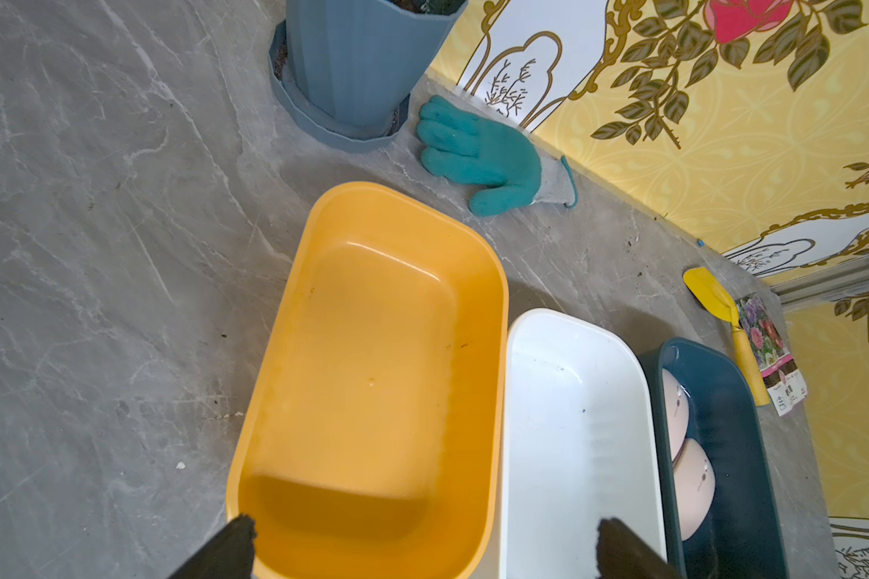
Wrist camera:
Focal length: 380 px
- I need to know whether the yellow tub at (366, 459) is less than 33 cm from the hand's fingertips.
- yes
